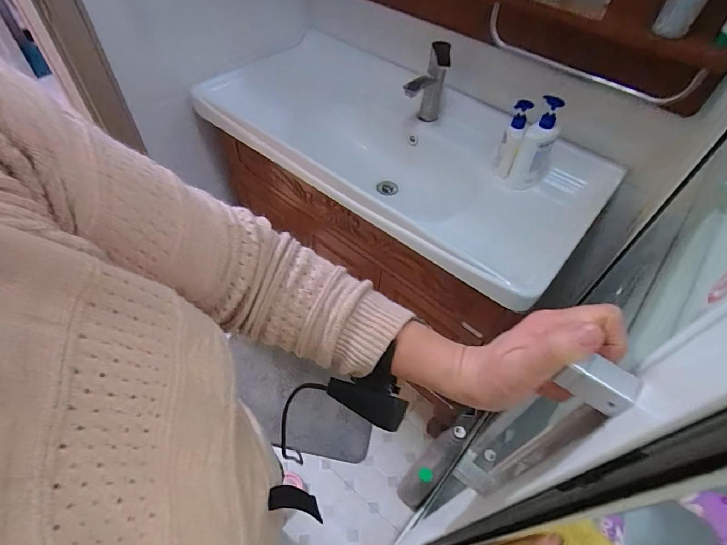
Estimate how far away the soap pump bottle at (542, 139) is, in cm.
87.7
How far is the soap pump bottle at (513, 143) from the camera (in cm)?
90.3
